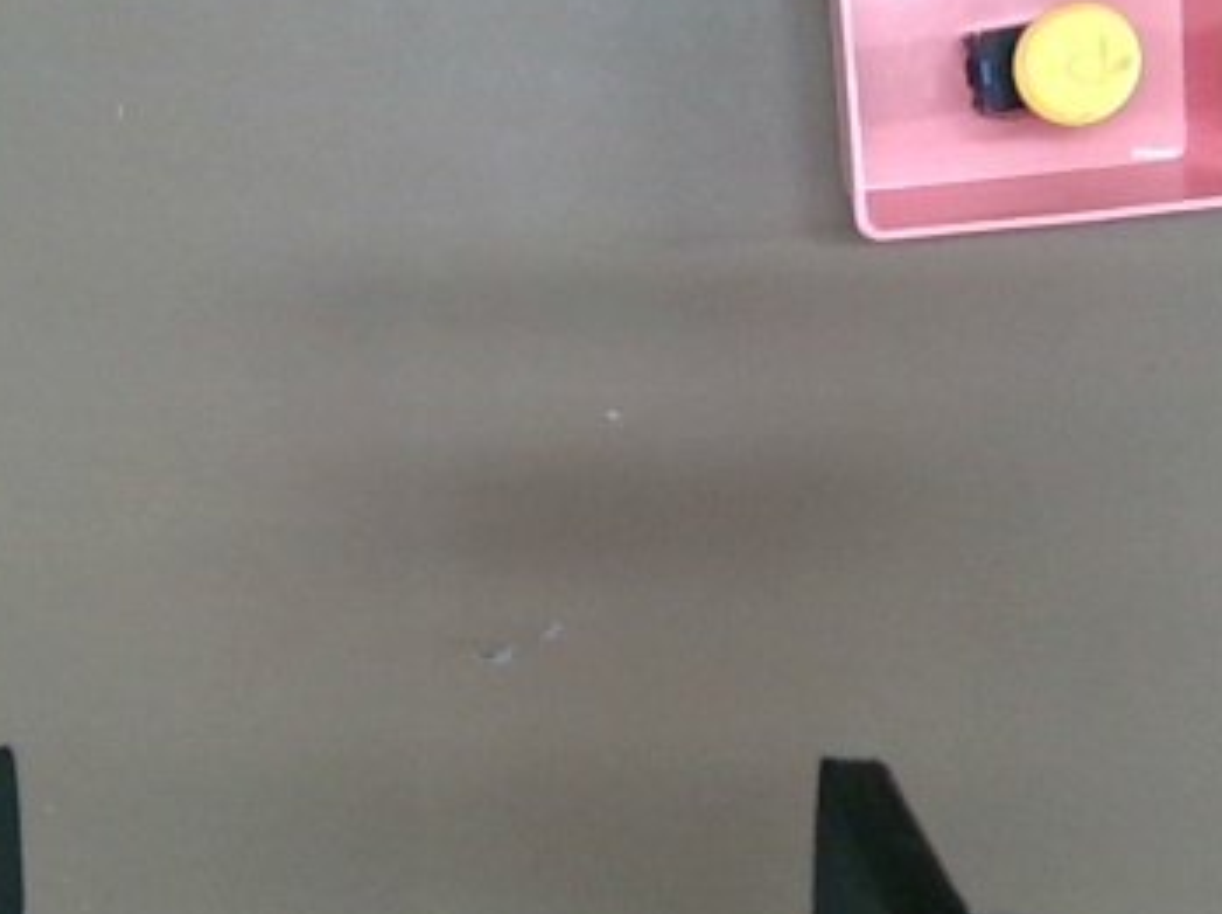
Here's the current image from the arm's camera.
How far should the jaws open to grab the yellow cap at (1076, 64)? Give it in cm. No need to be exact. 4
